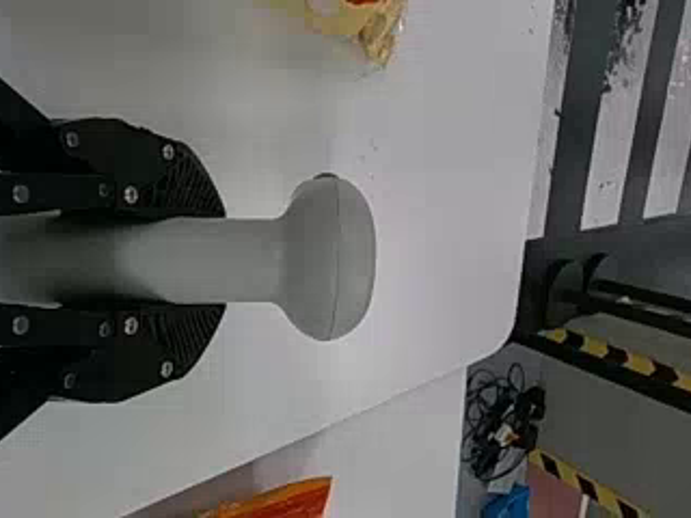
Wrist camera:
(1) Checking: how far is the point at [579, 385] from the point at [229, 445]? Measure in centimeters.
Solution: 213.4 centimeters
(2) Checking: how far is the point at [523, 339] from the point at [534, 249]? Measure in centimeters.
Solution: 65.0 centimeters
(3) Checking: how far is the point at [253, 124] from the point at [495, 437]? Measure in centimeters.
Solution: 201.8 centimeters
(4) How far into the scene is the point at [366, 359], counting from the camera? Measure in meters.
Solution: 0.382 meters
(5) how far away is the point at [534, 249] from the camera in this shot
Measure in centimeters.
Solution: 192.8 centimeters
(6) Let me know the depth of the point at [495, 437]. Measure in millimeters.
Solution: 1973 millimeters
